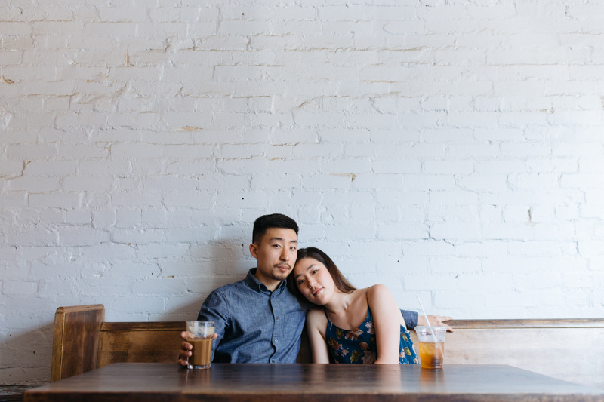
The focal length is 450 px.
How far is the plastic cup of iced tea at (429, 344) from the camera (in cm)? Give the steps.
Endpoints: (430, 326), (430, 368)
True span: about 11.8 cm
Span in pixels = 368 - 326 = 42 px
Depth = focal length * true span / span in pixels = 450 * 11.8 / 42 = 126.4 cm
